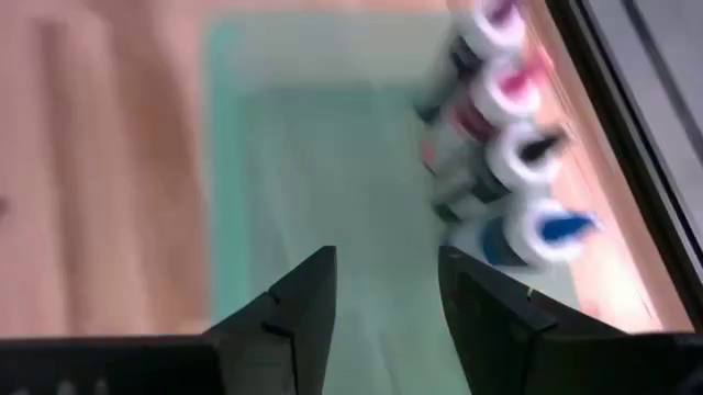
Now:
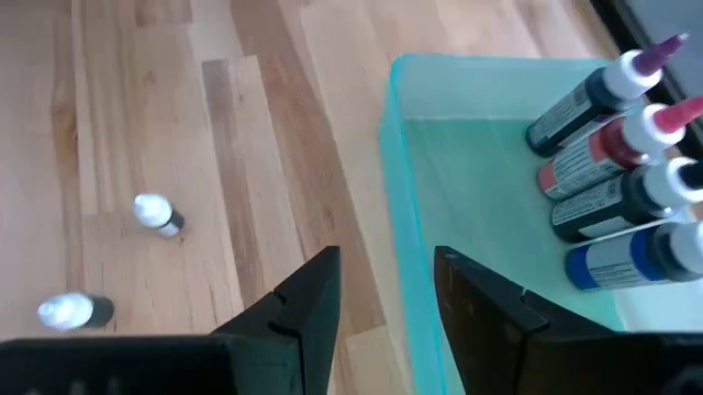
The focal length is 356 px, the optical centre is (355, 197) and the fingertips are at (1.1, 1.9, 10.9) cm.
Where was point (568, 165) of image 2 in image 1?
[444, 136]
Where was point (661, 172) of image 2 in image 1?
[502, 150]
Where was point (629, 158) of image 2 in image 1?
[485, 132]
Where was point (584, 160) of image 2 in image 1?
[454, 132]
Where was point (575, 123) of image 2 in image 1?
[447, 88]
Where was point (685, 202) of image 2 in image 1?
[524, 183]
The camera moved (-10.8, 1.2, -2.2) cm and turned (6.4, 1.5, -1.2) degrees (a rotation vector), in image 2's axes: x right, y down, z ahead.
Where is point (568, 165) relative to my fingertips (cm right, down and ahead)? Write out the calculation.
In image 1: (444, 136)
Lens distortion: small
Corrected for the turn = (444, 136) rotated by (-6.4, -1.5, 1.2) degrees = (434, 178)
Shift in x = 434 - 568 = -134 px
Pixels from centre = 434 - 355 = 79 px
Depth = (focal length * move right - pixels from centre * move ahead) / shift = (356 * (-10.8) - 79 * (-2.2)) / (-134) = (-3844.8 - (-173.8)) / (-134) = -3671 / (-134) = 27.4 cm
Right of the camera = (x - centre x) * depth / focal length = (568 - 355) * 27.4 / 356 = 16.4 cm
Down from the camera = (y - centre y) * depth / focal length = (165 - 197) * 27.4 / 356 = -2.5 cm
Offset = (right, down, depth) - fingertips = (16.4, -2.5, 27.4) - (1.1, 1.9, 10.9) = (15.3, -4.4, 16.5) cm
Between the fingers? no
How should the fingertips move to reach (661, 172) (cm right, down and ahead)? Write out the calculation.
In image 1: (502, 150)
Lens distortion: small
Corrected for the turn = (502, 150) rotated by (-6.4, -1.5, 1.2) degrees = (491, 193)
Shift in x = 491 - 661 = -170 px
Pixels from centre = 491 - 355 = 136 px
Depth = (focal length * move right - pixels from centre * move ahead) / shift = (356 * (-10.8) - 136 * (-2.2)) / (-170) = (-3844.8 - (-299.2)) / (-170) = -3545.6 / (-170) = 20.9 cm
Right of the camera ~ 18.2 cm
Down from the camera ~ -1.5 cm
Offset = (right, down, depth) - fingertips = (18.2, -1.5, 20.9) - (1.1, 1.9, 10.9) = (17.1, -3.4, 10.0) cm
Between the fingers? no
